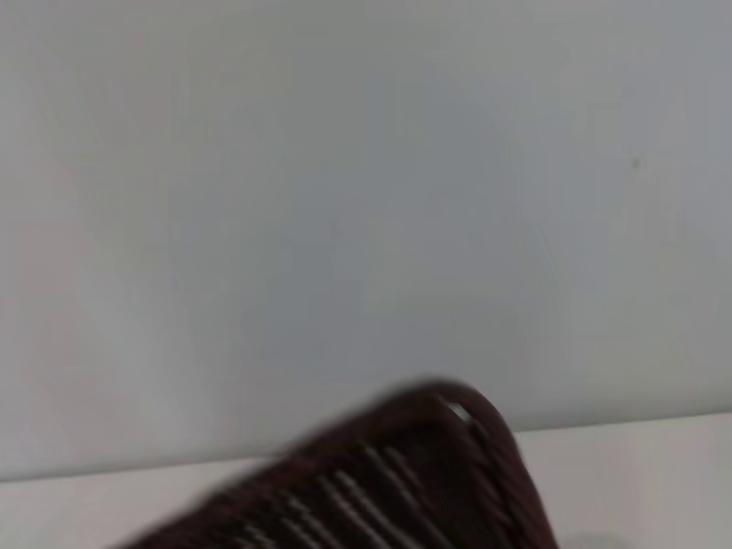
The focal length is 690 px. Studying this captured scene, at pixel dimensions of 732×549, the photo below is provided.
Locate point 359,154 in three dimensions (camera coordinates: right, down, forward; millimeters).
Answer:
(-8, -70, 399)

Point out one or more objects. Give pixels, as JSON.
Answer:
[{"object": "basket", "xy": [423, 482]}]

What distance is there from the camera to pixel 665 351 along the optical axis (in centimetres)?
45.6

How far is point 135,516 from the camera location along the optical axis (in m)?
0.525

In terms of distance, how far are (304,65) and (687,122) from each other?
0.676 feet

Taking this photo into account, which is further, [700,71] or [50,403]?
[50,403]

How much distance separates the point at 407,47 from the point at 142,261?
0.221 m

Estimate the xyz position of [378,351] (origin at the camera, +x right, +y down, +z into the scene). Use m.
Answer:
(0.003, 0.053, 0.487)

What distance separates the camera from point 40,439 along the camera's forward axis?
1.856 feet

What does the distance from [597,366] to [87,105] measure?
356mm

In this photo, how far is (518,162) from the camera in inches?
15.50

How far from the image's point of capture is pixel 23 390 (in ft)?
1.722

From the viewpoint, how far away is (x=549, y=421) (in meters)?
0.496

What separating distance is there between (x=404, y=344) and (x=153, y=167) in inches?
7.88

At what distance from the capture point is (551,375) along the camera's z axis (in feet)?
1.566

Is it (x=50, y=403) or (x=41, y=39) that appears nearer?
(x=41, y=39)

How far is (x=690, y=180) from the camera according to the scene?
1.282 ft
